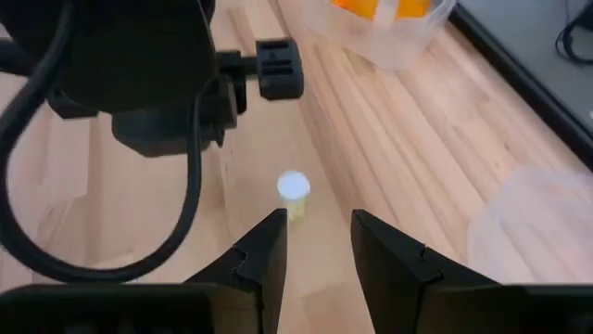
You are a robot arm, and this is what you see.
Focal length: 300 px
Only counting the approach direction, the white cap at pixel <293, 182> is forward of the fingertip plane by 14 cm.
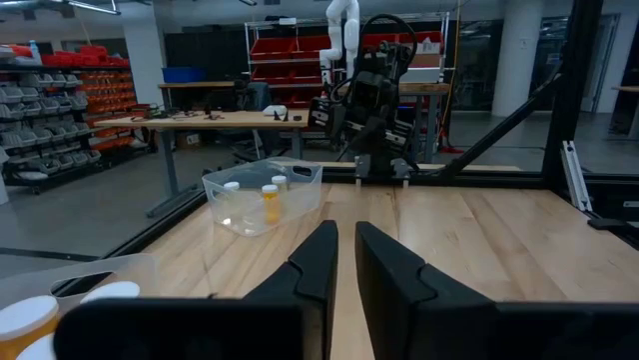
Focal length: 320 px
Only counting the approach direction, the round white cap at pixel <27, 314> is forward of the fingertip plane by 11 cm.
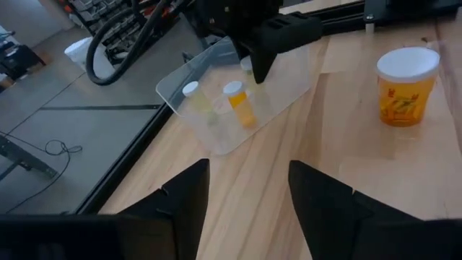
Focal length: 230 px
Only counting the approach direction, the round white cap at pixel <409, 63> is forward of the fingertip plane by 12 cm.
